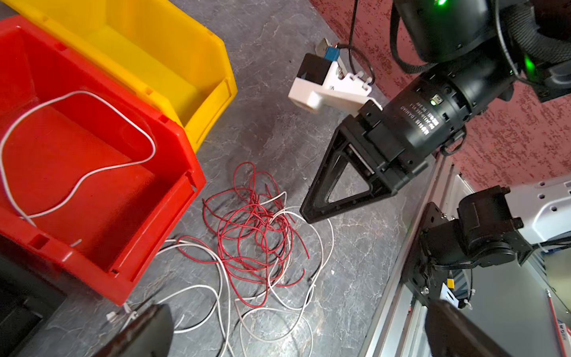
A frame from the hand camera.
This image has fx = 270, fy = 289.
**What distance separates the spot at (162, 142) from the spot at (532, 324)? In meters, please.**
0.750 meters

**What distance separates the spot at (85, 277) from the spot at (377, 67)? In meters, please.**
0.702 meters

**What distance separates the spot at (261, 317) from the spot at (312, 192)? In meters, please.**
0.142 meters

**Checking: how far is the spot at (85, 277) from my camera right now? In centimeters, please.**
17.7 centimeters

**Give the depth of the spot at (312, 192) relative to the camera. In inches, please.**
9.0 inches

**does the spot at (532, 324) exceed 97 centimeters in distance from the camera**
No

